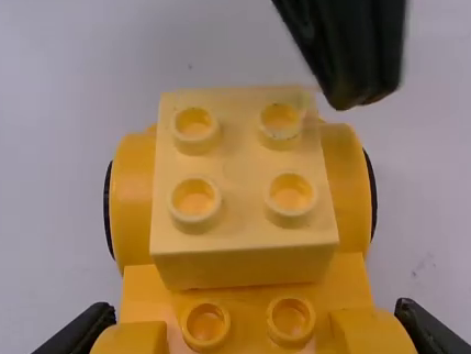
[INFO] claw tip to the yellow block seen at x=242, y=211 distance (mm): 34
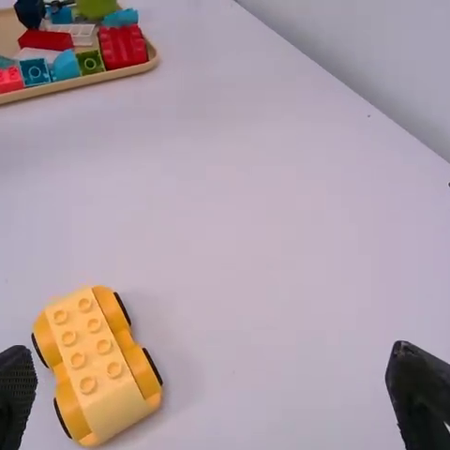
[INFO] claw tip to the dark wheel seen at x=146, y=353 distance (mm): 145
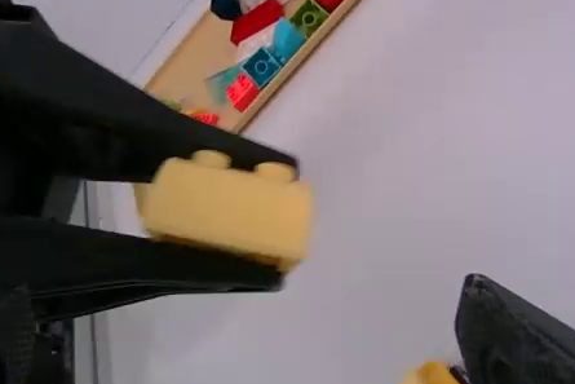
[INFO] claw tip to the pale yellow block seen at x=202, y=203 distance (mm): 26
